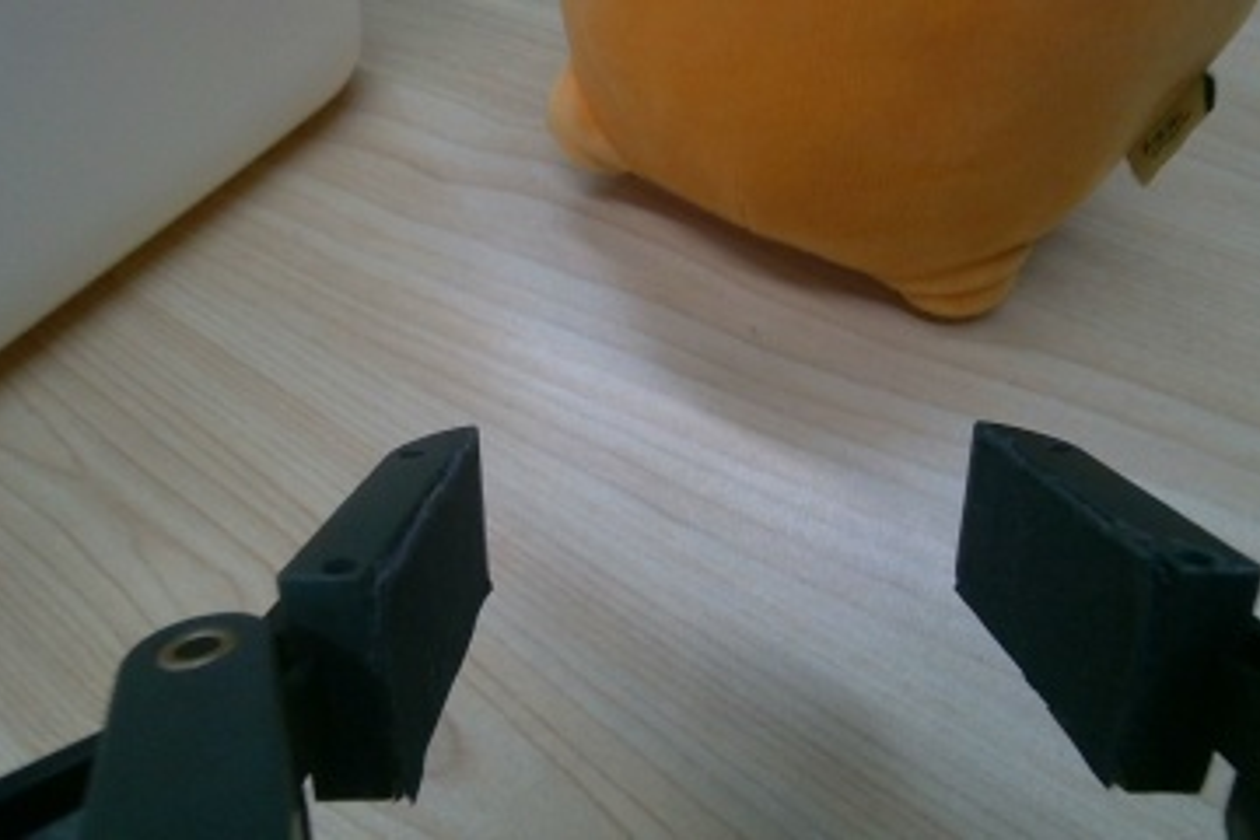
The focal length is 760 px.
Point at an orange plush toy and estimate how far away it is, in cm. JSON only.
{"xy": [897, 131], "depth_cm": 13.0}
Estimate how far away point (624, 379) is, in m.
0.16
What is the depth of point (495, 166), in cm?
20.4
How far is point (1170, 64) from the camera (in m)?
0.12
